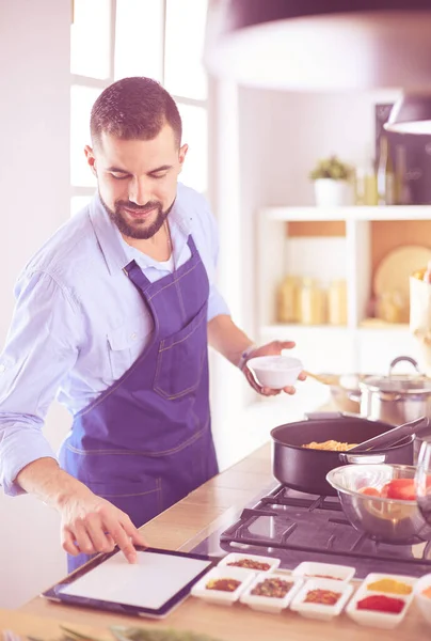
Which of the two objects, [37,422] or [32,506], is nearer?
[37,422]

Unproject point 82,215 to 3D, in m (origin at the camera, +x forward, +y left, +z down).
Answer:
(2.14, 0.33, -0.26)

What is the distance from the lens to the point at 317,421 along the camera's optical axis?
2.06 metres

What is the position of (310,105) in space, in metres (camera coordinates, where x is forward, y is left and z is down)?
(4.86, -0.54, -1.21)

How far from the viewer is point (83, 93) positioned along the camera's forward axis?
3295 millimetres

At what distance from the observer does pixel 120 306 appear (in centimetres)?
206

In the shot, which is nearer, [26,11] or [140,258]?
[140,258]

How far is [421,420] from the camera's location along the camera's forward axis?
77.7 inches

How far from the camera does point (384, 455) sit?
68.9 inches

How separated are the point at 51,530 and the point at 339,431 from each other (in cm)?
144

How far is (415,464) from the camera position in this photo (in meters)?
2.10

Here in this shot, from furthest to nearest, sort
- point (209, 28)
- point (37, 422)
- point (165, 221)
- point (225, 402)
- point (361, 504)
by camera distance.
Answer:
point (225, 402) > point (165, 221) > point (37, 422) > point (361, 504) > point (209, 28)

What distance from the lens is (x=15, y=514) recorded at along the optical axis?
291 cm

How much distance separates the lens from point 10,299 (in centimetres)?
285

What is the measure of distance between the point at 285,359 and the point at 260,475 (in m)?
0.32

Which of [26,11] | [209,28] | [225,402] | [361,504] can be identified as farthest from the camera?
[225,402]

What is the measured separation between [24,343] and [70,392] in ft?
0.88

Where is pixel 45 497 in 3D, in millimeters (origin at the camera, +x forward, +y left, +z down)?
(1631, 321, 333)

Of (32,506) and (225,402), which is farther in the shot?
(225,402)

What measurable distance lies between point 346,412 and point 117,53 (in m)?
1.87

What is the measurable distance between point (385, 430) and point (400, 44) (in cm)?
115

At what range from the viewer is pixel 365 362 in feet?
15.2

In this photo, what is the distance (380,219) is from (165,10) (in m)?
1.51
